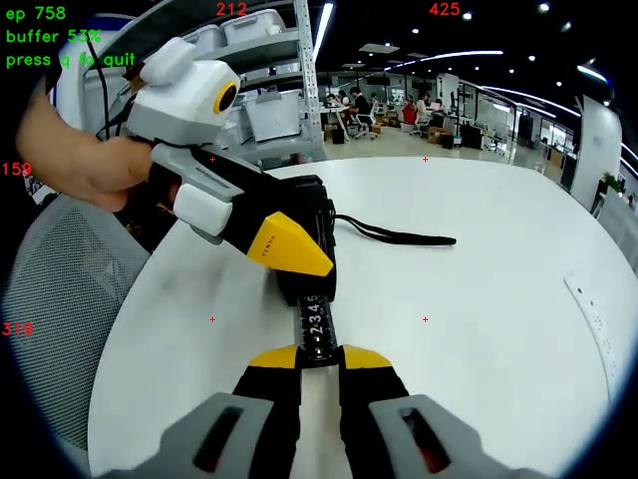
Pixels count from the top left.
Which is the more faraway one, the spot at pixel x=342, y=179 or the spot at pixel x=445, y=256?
spot at pixel x=342, y=179
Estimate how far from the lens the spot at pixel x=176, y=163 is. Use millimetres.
102
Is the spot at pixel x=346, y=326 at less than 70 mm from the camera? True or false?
False
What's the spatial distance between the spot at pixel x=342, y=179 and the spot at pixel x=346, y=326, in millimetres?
280
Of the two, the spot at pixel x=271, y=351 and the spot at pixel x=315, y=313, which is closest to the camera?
spot at pixel x=271, y=351
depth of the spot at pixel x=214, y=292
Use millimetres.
185
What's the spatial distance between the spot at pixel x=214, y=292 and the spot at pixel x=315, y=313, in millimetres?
114
